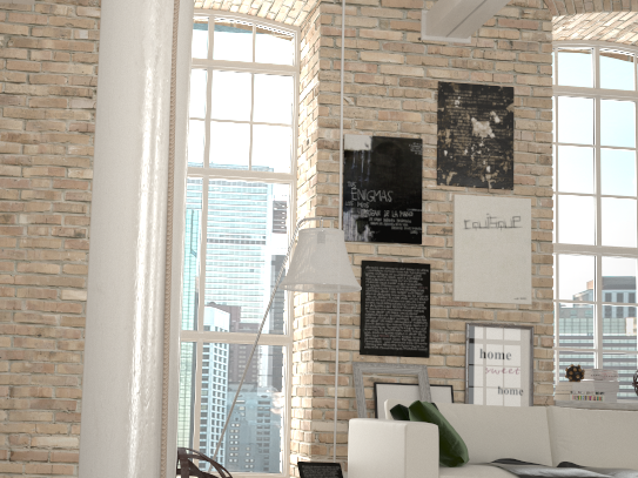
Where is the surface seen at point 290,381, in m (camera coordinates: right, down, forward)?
(-0.22, 1.09, 8.03)

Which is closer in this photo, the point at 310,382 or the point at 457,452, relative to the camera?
the point at 457,452

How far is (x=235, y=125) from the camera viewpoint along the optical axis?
27.1 feet

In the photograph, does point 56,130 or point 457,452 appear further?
point 56,130

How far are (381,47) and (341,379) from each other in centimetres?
246

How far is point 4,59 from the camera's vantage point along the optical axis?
23.7 ft

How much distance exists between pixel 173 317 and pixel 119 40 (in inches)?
27.5

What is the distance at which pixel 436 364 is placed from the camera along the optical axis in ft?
25.1

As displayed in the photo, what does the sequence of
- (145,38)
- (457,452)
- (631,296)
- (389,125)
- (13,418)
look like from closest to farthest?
(145,38) < (457,452) < (13,418) < (389,125) < (631,296)

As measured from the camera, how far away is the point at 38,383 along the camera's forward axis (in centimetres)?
694

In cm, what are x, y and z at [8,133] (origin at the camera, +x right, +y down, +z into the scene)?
(-216, -74, 714)

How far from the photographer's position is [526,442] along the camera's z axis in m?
6.28

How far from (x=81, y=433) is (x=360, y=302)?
518 cm

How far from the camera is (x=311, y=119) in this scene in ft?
25.9

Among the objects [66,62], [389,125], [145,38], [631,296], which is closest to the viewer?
[145,38]

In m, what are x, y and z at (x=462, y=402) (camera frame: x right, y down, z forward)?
(1.01, 1.17, 7.66)

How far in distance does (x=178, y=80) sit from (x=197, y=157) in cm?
560

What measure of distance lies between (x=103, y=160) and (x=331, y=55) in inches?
213

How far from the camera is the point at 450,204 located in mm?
7850

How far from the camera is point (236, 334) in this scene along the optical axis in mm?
8004

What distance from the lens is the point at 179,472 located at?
4.53 m

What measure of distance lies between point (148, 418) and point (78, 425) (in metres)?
4.77

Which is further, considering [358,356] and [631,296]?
[631,296]
